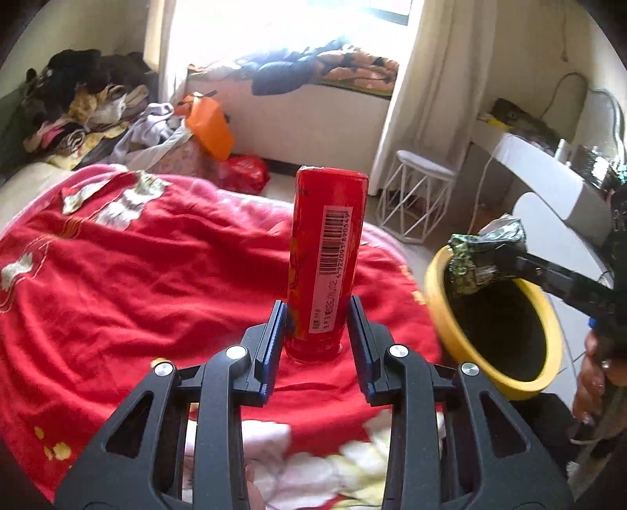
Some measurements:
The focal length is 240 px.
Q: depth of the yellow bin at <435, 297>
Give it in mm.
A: Approximately 247 mm
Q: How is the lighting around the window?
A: Very bright and overexposed
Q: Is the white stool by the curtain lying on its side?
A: No, it is standing upright.
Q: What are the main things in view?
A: Red can, gripper jaws, red blanket, yellow-rimmed bin, white stool, curtains, pile of clothes, orange bag, red bag, white desk, a hand
